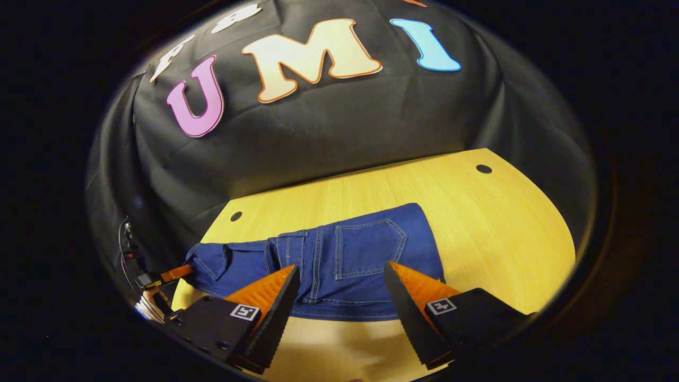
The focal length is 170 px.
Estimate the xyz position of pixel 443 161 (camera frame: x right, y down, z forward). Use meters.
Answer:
(0.368, -0.135, 0.510)

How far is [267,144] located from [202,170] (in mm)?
297

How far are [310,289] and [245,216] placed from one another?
1.317ft

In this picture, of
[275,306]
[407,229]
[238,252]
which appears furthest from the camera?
[238,252]

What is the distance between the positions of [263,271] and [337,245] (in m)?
0.18

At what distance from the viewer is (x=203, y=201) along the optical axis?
57.9cm

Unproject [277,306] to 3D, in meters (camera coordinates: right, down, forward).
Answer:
(-0.037, 0.076, 0.076)

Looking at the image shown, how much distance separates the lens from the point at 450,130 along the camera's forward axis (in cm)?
47.0

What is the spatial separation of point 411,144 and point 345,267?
18.73 inches

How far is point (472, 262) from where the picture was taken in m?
0.21

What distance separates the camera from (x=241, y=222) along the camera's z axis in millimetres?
495

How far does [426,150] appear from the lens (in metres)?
0.53

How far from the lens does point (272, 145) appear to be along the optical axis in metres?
0.47

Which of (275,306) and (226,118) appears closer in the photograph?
(275,306)

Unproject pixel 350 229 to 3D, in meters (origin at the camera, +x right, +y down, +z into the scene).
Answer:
(0.022, 0.074, 0.321)

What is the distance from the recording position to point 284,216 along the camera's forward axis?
1.548ft

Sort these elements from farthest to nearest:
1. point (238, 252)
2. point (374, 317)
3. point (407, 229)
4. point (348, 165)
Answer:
point (348, 165) > point (238, 252) > point (407, 229) > point (374, 317)

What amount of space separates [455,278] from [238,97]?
0.69 m

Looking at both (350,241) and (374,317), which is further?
(350,241)

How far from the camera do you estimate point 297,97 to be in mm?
375

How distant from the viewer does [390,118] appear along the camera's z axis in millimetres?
443

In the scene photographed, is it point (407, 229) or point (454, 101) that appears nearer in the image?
point (407, 229)

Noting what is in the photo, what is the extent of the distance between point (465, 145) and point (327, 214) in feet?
2.01
